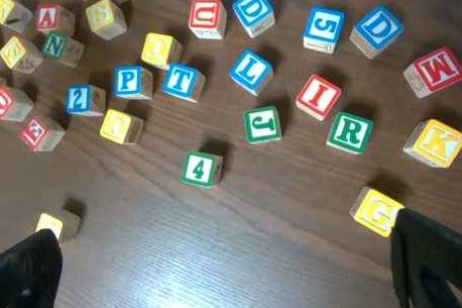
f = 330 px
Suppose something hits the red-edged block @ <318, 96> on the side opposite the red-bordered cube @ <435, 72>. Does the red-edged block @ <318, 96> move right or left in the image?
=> right
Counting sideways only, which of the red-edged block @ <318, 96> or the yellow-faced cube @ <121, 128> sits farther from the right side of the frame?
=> the yellow-faced cube
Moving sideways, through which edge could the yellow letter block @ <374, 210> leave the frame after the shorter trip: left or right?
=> right
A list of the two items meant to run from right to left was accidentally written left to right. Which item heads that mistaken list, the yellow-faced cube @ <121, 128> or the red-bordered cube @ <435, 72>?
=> the yellow-faced cube
